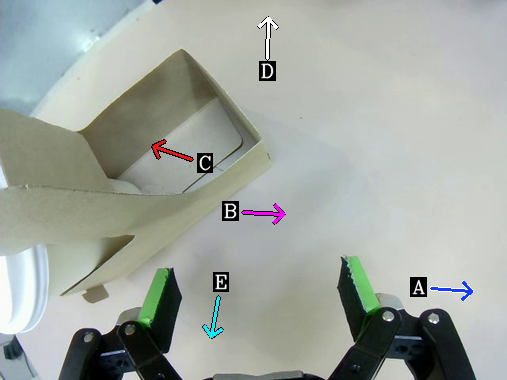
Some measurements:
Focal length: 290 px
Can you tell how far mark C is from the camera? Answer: 10.2 inches
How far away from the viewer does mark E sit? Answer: 9.3 inches
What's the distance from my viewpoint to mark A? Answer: 8.1 inches
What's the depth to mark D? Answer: 10.2 inches
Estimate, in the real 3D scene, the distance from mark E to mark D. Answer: 12.4 inches
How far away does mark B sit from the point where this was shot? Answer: 9.4 inches
